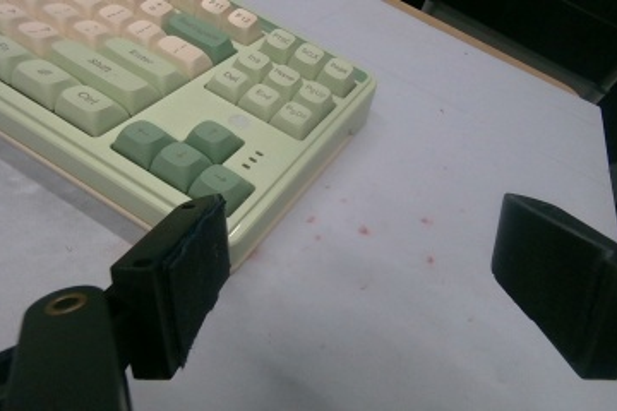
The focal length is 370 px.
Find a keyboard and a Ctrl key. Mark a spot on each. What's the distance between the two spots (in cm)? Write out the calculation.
Keyboard: pixel (172, 98), depth ≈ 17.5 cm
Ctrl key: pixel (86, 108), depth ≈ 14.9 cm
Difference in the image plane ≈ 2.6 cm
Depth difference = 17.5 - 14.9 = 2.6 cm
Straight-line distance = √(difference in the image plane² + depth difference²) = √(2.6² + 2.6²) = 3.7 cm
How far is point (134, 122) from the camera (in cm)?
15.3
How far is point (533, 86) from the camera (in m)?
0.387
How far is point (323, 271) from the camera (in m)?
0.166
